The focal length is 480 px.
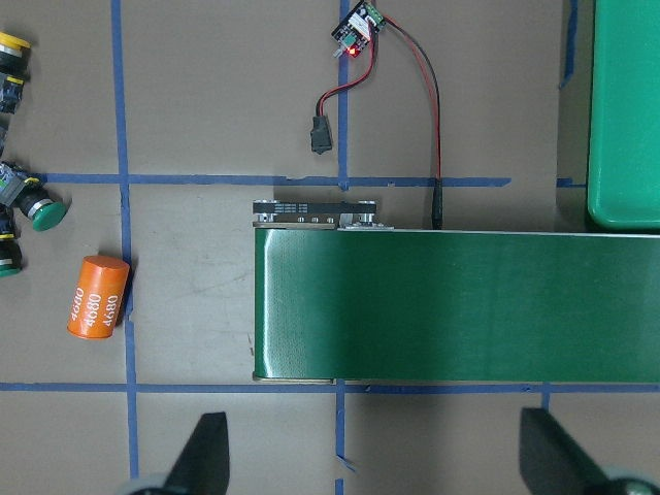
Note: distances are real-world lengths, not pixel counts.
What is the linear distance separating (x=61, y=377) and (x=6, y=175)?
0.235m

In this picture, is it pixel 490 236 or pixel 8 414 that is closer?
pixel 490 236

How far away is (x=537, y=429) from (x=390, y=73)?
0.452 meters

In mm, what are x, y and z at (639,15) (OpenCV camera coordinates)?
(327, -247, 508)

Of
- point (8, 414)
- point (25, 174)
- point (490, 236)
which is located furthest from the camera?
point (8, 414)

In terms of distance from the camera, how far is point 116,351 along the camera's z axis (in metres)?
0.550

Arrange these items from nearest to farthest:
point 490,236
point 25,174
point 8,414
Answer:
point 490,236 → point 25,174 → point 8,414

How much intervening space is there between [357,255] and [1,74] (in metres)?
0.411

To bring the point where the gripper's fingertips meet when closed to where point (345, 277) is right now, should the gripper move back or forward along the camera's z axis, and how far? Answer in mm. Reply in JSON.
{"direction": "forward", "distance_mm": 299}

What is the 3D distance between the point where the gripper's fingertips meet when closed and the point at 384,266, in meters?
0.302

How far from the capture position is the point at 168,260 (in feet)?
1.768

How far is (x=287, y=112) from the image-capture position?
520mm

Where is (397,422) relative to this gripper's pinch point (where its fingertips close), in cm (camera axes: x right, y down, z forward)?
(6.2, 14.8, 40.0)

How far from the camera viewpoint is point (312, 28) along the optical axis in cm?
51.0

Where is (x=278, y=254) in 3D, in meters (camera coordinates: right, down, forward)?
(-0.053, 0.007, 0.457)

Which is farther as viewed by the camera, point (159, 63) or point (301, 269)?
point (159, 63)

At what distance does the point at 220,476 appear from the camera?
136mm

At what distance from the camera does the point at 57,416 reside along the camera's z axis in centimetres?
55.8

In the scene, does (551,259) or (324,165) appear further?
(324,165)

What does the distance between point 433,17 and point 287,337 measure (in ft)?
1.217

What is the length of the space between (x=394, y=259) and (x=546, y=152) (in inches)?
8.80

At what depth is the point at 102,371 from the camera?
552mm

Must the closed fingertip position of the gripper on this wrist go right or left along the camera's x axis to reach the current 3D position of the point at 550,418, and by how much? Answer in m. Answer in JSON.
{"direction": "right", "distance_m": 0.050}

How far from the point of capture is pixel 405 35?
51.2cm

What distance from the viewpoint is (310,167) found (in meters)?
0.527

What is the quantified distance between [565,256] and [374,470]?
0.330 metres

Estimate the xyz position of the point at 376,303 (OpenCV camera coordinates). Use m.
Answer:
(0.041, 0.055, 0.462)
